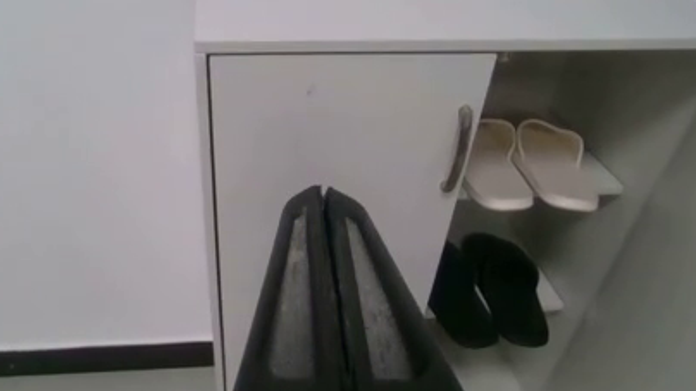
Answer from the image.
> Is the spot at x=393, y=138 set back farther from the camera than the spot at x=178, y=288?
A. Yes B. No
B
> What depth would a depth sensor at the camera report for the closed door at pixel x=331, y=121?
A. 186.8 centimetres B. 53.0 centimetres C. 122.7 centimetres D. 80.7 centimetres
B
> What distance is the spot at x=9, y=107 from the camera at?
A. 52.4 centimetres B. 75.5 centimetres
B
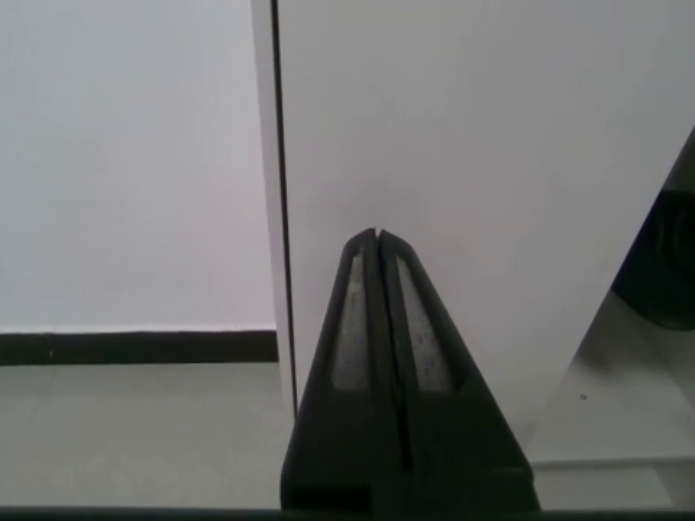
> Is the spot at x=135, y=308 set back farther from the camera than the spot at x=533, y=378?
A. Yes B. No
A
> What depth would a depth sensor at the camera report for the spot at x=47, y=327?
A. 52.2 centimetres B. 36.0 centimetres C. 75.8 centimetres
C
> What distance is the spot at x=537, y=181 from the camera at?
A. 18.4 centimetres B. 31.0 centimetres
B
